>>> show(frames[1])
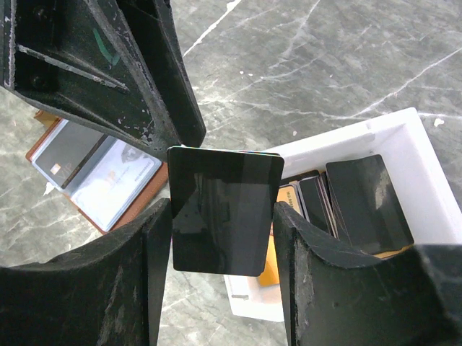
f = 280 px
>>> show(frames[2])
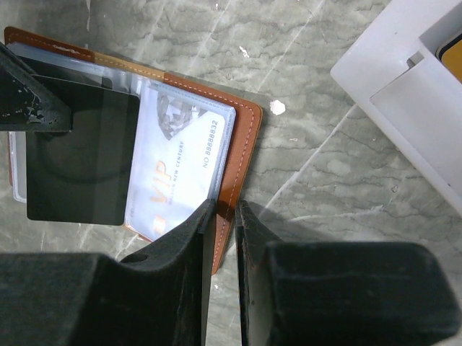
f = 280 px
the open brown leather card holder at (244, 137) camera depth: 13.7 cm
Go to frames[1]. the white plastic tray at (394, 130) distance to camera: 21.4 cm
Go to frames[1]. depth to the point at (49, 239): 31.3 cm
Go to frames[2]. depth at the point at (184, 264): 6.9 cm
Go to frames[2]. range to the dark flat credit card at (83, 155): 15.7 cm
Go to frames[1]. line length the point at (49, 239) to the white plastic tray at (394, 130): 35.9 cm
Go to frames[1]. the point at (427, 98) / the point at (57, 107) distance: 32.1 cm
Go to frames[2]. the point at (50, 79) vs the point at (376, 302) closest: the point at (376, 302)
